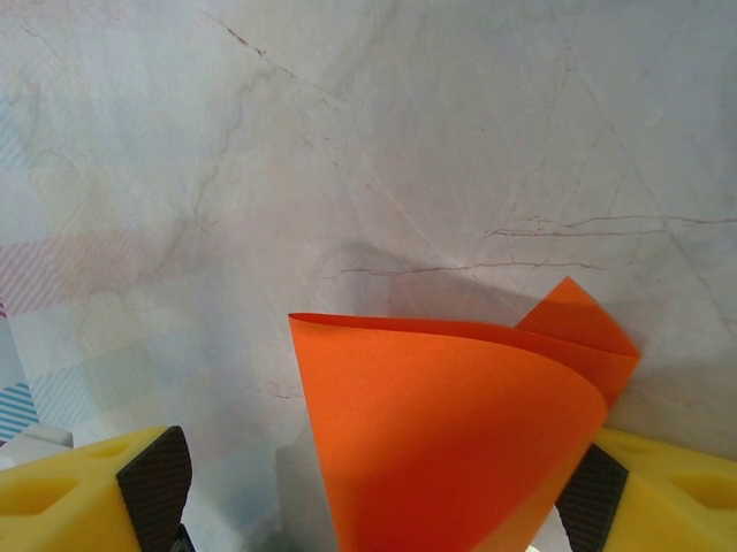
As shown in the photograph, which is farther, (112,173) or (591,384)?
(112,173)

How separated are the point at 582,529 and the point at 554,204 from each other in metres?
0.060

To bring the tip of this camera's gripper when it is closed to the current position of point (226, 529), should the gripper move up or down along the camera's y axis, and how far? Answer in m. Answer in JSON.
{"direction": "down", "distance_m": 0.093}

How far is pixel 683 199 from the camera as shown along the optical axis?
6.9cm

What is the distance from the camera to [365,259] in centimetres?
11.6

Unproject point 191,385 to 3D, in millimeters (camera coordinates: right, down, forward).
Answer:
(-80, 50, 210)

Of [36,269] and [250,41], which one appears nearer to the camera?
[250,41]

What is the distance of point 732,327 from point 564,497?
4.4 centimetres

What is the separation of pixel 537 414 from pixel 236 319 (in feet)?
0.384

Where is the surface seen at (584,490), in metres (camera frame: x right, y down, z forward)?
(0.040, 0.038, 0.081)

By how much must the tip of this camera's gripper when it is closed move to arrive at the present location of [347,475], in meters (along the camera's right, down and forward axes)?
(-0.005, 0.007, 0.004)

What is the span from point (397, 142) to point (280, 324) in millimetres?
75

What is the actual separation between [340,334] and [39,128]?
0.271 meters

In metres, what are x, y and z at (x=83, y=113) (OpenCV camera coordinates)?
(-0.133, -0.079, 0.214)

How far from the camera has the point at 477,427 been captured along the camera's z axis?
82 mm

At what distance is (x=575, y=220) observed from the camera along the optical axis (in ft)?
0.262

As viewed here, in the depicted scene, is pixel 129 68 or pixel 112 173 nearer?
pixel 129 68

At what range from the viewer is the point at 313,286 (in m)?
0.132

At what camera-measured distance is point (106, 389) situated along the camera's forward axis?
0.310 meters

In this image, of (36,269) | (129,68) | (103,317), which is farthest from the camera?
(36,269)

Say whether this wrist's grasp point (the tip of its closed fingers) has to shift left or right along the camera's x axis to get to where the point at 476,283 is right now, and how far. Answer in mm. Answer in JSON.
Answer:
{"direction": "right", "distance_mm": 23}

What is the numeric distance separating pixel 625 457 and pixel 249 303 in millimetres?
120

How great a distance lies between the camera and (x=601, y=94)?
72 millimetres

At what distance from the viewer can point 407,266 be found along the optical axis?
0.353 ft

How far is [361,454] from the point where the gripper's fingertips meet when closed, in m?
0.003

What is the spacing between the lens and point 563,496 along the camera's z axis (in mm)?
89

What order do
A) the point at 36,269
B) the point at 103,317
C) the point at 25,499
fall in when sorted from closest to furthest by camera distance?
the point at 25,499
the point at 103,317
the point at 36,269
